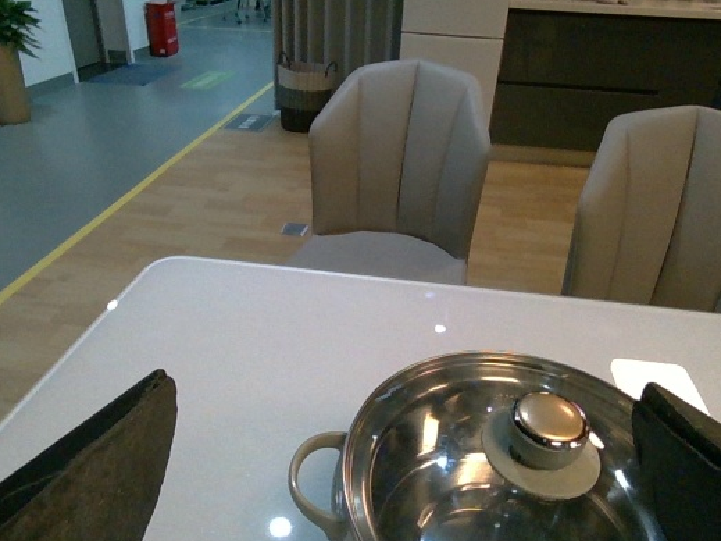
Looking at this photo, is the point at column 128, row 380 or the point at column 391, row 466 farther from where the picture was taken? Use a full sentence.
Checking the point at column 128, row 380 against the point at column 391, row 466, the farther from the camera turns out to be the point at column 128, row 380.
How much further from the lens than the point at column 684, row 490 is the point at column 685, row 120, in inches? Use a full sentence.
The point at column 685, row 120 sits deeper in the scene than the point at column 684, row 490, by 41.6 inches.
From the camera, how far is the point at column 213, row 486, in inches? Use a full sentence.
The range from the camera to the point at column 213, row 486 is 19.6 inches.
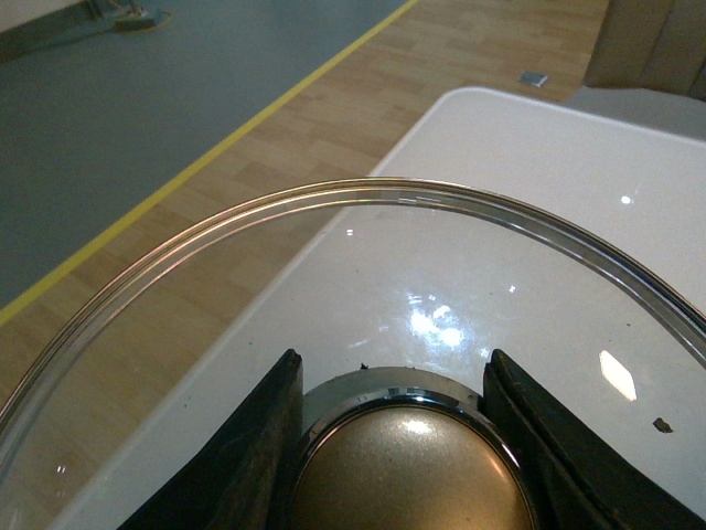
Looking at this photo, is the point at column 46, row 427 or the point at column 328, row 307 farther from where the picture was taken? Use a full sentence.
Checking the point at column 46, row 427 against the point at column 328, row 307, the farther from the camera turns out to be the point at column 328, row 307.
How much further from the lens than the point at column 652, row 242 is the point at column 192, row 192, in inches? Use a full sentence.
The point at column 192, row 192 sits deeper in the scene than the point at column 652, row 242, by 48.9 inches.
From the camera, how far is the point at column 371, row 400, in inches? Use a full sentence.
The range from the camera to the point at column 371, row 400 is 3.1 inches.
